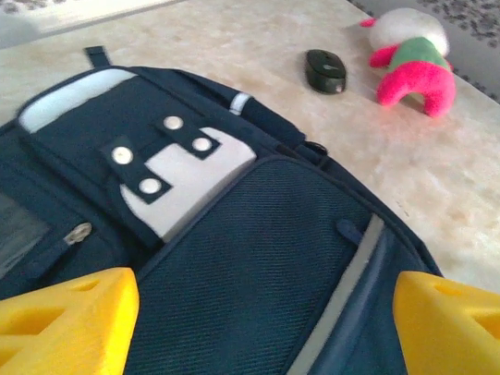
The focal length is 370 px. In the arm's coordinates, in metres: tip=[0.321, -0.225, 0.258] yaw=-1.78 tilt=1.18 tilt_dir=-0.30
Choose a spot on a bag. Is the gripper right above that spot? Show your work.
Bag: pixel (159, 172)
Going straight down, the gripper lands: below the picture
Offset right in the picture ≈ -0.055 m
Offset up in the picture ≈ 0.145 m
Picture right, in the arm's axes = (cos(yaw), sin(yaw)) = (cos(-1.78), sin(-1.78)) = (-0.208, -0.978)
Picture up, in the arm's axes = (-sin(yaw), cos(yaw)) = (0.978, -0.208)
Move = offset right · picture right + offset up · picture up = -0.055 · (-0.208, -0.978) + 0.145 · (0.978, -0.208) = (0.153, 0.024) m
Target = tip + move = (0.321, -0.225) + (0.153, 0.024) = (0.474, -0.201) m
Distance to move = √(0.153² + 0.024²) = 0.155 m
Lined up (within 0.02 m)? 0.155 ≥ 0.02, so no
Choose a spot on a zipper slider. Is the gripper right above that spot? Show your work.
Zipper slider: pixel (48, 259)
Going straight down, the gripper lands: below the picture
Offset right in the picture ≈ -0.113 m
Offset up in the picture ≈ 0.068 m
Picture right, in the arm's axes = (cos(yaw), sin(yaw)) = (cos(-1.78), sin(-1.78)) = (-0.208, -0.978)
Picture up, in the arm's axes = (-sin(yaw), cos(yaw)) = (0.978, -0.208)
Move = offset right · picture right + offset up · picture up = -0.113 · (-0.208, -0.978) + 0.068 · (0.978, -0.208) = (0.090, 0.096) m
Target = tip + move = (0.321, -0.225) + (0.090, 0.096) = (0.411, -0.129) m
Distance to move = √(0.090² + 0.096²) = 0.132 m
Lined up (within 0.02 m)? 0.132 ≥ 0.02, so no
